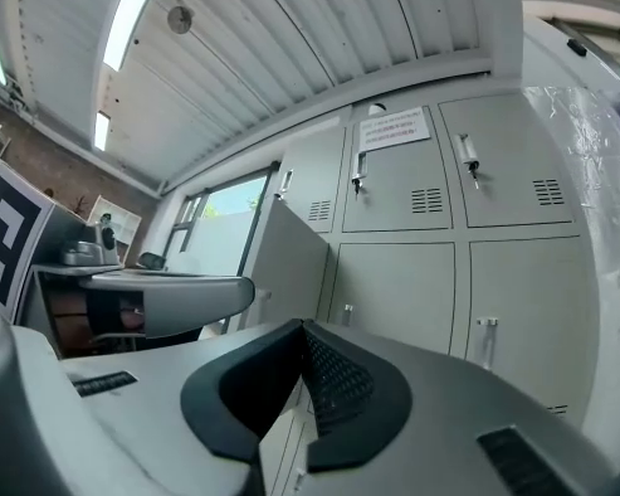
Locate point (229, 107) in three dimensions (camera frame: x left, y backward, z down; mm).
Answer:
(868, -1614, -1498)

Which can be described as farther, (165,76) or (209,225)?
(209,225)

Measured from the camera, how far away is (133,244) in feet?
10.742

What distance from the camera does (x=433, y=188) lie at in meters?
0.386

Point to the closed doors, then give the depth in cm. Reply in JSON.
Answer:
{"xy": [396, 293], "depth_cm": 37.3}

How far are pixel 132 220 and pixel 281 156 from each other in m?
3.861

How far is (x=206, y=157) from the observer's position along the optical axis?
2.420 meters

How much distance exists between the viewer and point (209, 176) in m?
2.588

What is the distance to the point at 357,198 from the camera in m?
0.491

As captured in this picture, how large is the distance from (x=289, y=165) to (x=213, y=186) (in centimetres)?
279.3

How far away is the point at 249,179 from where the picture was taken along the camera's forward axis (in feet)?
7.767

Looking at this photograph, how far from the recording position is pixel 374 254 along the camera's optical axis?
424mm

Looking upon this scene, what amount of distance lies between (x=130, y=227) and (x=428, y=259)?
505.2 centimetres

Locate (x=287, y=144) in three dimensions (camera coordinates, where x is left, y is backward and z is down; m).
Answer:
(0.221, -1.707, -1.030)

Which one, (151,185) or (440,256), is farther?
(151,185)

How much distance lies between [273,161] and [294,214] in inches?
76.61

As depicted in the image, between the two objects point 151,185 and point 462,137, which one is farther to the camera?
point 151,185

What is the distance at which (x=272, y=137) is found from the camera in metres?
1.741
